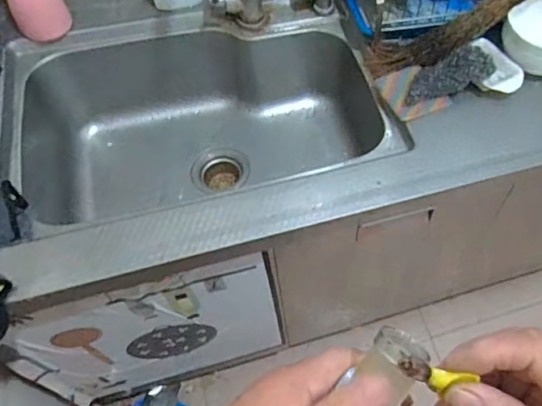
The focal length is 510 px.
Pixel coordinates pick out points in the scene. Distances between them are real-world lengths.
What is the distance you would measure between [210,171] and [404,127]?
1.436 ft

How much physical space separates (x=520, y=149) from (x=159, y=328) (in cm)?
68.6

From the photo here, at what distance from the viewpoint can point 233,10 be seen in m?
0.914

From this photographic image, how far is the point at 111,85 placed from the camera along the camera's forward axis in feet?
3.430

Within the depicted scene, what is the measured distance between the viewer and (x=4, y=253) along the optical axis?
2.340 feet

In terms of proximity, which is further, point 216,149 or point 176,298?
point 216,149

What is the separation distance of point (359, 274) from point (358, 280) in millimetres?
30

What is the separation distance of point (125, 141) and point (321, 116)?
0.397 metres

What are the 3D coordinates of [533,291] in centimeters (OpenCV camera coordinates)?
(73.2, 25.0, 134.4)

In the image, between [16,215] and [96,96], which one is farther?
[96,96]

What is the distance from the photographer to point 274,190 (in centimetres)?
74.2

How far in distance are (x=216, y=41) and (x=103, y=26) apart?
235mm

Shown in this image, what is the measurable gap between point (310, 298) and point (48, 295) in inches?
19.00

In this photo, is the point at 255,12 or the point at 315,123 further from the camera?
the point at 315,123

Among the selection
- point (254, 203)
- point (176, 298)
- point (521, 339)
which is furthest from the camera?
point (176, 298)

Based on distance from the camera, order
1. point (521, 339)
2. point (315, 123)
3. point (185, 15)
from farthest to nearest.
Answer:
point (315, 123) → point (185, 15) → point (521, 339)

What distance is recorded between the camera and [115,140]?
1076mm

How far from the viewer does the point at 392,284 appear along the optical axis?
3.573 feet

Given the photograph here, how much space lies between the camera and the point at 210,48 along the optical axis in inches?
43.41

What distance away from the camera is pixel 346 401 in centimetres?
24.5

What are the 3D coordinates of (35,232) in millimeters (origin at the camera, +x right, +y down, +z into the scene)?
(-318, 38, 766)

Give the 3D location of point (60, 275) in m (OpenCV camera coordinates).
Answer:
(-0.260, 0.090, 0.700)

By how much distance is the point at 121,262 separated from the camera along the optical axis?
693 mm
